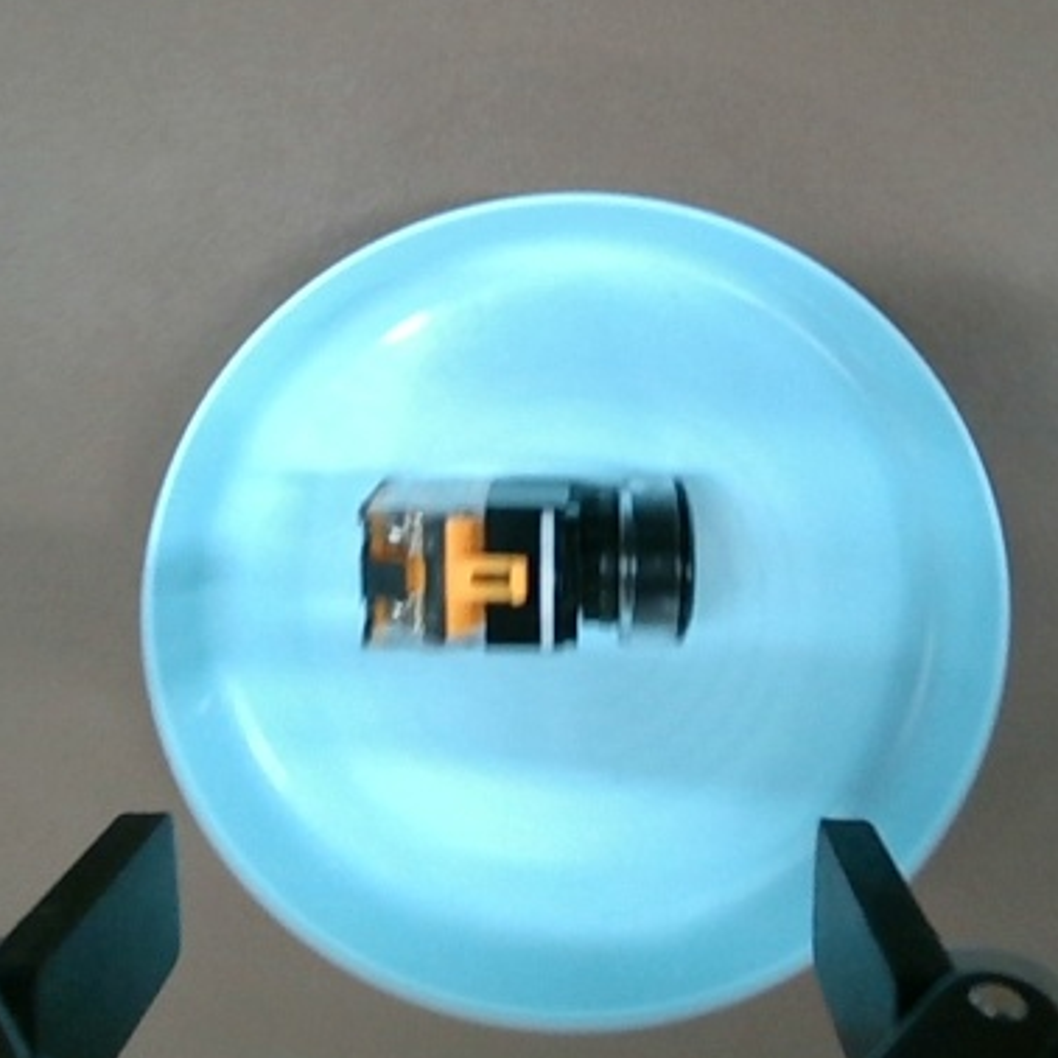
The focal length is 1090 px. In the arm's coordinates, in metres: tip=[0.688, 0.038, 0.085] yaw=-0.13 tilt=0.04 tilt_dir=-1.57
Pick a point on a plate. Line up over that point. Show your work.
Plate: at (835, 460)
Going straight down, the gripper lands at: (516, 696)
Error right in the image ≈ 0.071 m
Error up in the image ≈ 0.054 m
Image right, in the arm's axes = (cos(yaw), sin(yaw)) = (cos(-0.13), sin(-0.13)) = (0.992, -0.130)
Image up, in the arm's axes = (-sin(yaw), cos(yaw)) = (0.130, 0.992)
Move = error right × image right + error up × image up = 0.071 × (0.992, -0.130) + 0.054 × (0.130, 0.992) = (0.077, 0.044) m
New position = tip + move = (0.688, 0.038) + (0.077, 0.044) = (0.765, 0.082) m
Distance to move = √(0.077² + 0.044²) = 0.089 m
Lined up before moving (within 0.02 m)? 0.089 ≥ 0.02, so no
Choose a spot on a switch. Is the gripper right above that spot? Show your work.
Switch: at (522, 563)
Going straight down, the gripper lands at: (516, 696)
Error right in the image ≈ 0.003 m
Error up in the image ≈ 0.038 m
Image right, in the arm's axes = (cos(yaw), sin(yaw)) = (cos(-0.13), sin(-0.13)) = (0.992, -0.130)
Image up, in the arm's axes = (-sin(yaw), cos(yaw)) = (0.130, 0.992)
Move = error right × image right + error up × image up = 0.003 × (0.992, -0.130) + 0.038 × (0.130, 0.992) = (0.008, 0.037) m
New position = tip + move = (0.688, 0.038) + (0.008, 0.037) = (0.696, 0.075) m
Distance to move = √(0.008² + 0.037²) = 0.038 m
Lined up (within 0.02 m)? 0.038 ≥ 0.02, so no
